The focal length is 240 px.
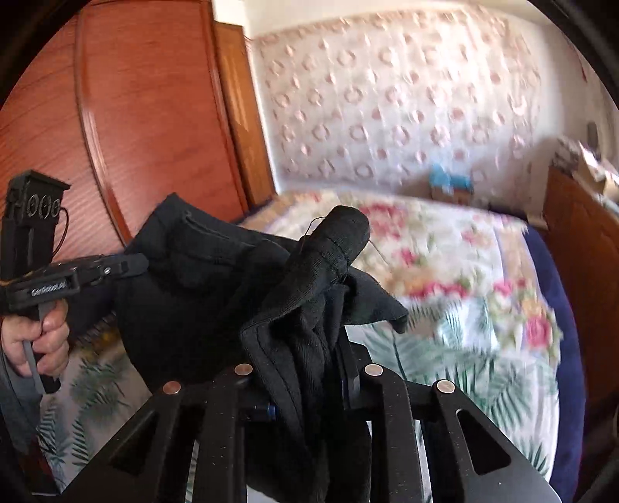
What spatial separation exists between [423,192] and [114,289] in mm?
1818

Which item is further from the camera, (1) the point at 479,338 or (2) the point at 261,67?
(2) the point at 261,67

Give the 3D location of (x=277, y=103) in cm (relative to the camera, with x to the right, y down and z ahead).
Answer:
(-24.1, -130.1, 164.0)

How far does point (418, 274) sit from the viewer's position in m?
0.71

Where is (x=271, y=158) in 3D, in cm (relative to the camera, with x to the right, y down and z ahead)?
(-31.7, -92.8, 198.1)

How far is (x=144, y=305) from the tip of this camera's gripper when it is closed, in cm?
15.8

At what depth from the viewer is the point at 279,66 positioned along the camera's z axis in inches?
56.11

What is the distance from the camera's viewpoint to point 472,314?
1.745ft

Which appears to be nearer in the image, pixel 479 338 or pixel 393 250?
pixel 479 338

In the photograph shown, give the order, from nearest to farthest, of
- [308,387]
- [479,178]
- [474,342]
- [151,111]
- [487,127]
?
[308,387] < [474,342] < [151,111] < [487,127] < [479,178]

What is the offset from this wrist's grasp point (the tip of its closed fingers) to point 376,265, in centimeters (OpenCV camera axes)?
(22.7, -2.7, 64.7)

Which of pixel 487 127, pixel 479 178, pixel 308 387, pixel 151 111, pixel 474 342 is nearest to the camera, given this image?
pixel 308 387

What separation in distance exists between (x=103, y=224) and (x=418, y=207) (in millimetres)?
1425

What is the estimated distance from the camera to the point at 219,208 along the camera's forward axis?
1208 millimetres

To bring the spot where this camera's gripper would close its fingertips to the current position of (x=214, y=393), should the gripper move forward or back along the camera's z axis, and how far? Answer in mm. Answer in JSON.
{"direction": "back", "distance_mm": 64}

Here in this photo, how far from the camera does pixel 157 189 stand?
857mm

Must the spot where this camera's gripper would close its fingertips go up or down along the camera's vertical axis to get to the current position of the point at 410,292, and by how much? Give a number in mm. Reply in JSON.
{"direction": "down", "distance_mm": 50}

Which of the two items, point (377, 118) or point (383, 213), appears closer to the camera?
point (383, 213)

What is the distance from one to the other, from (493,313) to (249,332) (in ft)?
2.39

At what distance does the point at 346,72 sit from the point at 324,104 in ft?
1.02

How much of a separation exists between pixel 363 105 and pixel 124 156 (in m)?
1.51

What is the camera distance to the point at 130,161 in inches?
27.85

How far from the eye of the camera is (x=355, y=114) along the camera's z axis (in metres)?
1.47

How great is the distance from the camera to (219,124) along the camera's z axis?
3.484ft

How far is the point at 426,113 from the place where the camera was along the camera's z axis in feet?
4.07

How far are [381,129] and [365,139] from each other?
0.14m

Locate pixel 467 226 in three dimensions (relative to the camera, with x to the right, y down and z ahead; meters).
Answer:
(0.739, -0.166, 0.923)
